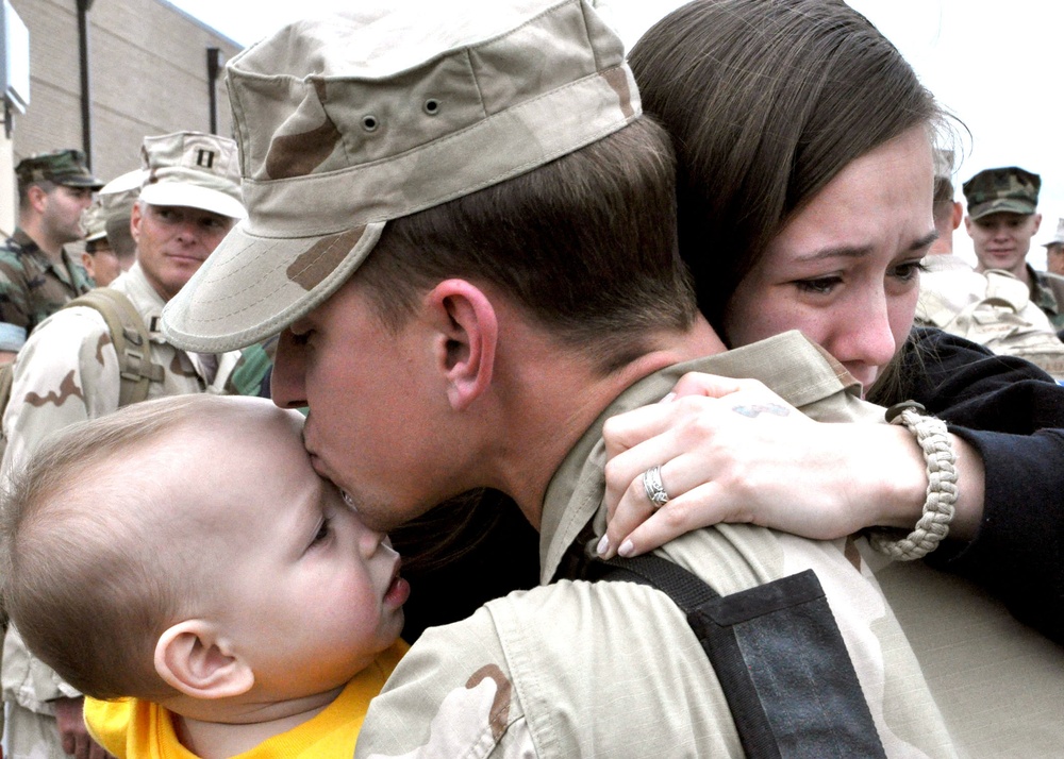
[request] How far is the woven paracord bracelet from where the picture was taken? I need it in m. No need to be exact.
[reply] 0.9 m
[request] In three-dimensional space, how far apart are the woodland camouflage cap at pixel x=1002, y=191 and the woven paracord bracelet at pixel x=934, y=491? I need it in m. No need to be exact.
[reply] 2.3 m
